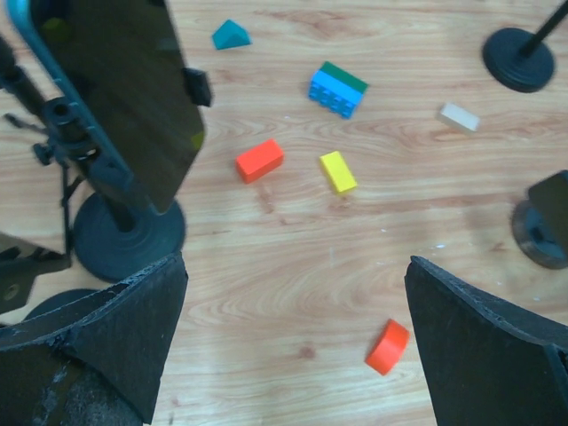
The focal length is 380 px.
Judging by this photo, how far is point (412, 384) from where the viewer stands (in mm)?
381

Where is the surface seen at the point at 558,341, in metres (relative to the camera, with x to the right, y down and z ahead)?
(0.051, 0.024, 0.068)

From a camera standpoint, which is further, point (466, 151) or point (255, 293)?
point (466, 151)

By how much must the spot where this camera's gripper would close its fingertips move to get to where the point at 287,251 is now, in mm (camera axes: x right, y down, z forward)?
(-1, 23, 270)

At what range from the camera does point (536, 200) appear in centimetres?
29.6

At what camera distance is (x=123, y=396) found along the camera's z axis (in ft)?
0.318

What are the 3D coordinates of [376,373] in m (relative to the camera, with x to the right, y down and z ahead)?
(0.094, 0.162, 0.382)

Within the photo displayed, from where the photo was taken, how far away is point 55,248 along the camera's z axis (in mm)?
395

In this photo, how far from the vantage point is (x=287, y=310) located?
396mm

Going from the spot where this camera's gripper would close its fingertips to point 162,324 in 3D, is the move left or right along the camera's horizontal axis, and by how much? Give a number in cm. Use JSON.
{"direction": "left", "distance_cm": 4.4}

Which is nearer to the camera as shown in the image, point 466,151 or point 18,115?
point 18,115

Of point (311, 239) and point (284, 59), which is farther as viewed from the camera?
point (284, 59)

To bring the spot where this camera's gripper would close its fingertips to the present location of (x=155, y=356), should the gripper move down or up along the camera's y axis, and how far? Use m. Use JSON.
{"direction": "down", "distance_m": 0.025}

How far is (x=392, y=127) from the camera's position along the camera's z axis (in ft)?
1.622

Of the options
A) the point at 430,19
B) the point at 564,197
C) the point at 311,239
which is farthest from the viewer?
the point at 430,19

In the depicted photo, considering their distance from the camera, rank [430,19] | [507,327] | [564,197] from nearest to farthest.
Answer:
[507,327], [564,197], [430,19]

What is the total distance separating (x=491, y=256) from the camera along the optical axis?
1.450 feet

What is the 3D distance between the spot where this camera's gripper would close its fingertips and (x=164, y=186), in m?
0.115

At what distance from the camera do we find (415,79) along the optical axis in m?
0.529

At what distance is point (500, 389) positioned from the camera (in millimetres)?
79

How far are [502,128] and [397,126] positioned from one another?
0.155 metres

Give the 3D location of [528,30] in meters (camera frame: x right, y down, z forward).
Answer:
(0.391, -0.292, 0.593)

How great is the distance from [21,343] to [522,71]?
2.139ft

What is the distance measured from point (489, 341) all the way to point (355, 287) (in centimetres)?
33.4

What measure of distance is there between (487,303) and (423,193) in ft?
1.286

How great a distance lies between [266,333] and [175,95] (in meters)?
0.257

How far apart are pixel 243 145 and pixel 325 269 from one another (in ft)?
0.575
